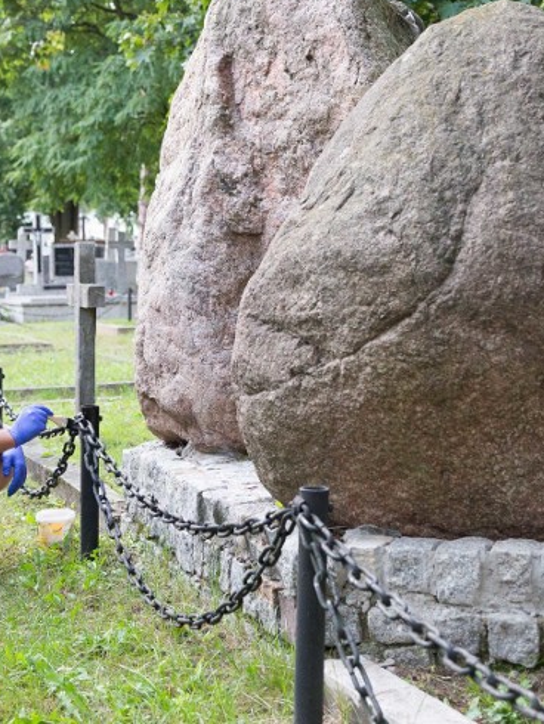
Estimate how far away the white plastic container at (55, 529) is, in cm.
608.6
